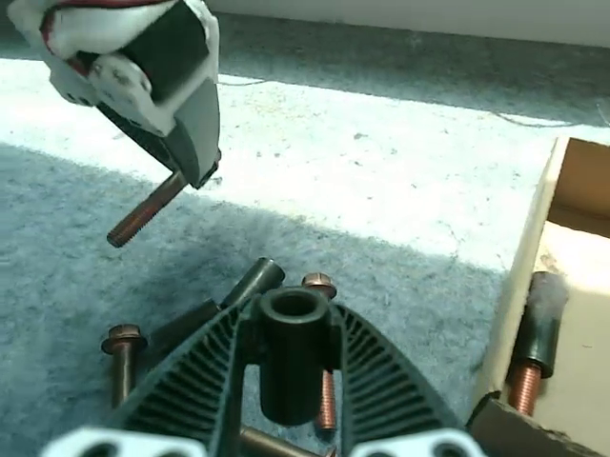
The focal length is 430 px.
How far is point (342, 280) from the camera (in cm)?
23.3
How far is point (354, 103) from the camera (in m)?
0.346
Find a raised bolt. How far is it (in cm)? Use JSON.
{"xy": [153, 212], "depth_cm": 21.0}
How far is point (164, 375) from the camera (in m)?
0.090
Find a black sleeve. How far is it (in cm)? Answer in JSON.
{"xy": [291, 347], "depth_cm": 11.3}
